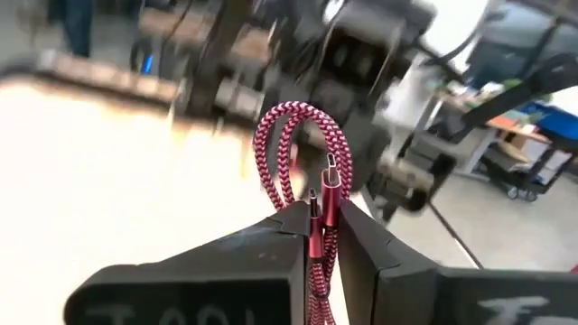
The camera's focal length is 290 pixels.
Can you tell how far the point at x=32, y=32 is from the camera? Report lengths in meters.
approximately 2.90 m
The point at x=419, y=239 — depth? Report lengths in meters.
approximately 2.16 m
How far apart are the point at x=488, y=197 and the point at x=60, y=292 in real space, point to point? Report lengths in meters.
approximately 3.93 m
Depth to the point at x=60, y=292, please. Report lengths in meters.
approximately 0.27 m
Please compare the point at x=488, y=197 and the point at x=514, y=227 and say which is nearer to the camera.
the point at x=514, y=227
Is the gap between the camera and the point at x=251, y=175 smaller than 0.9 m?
yes
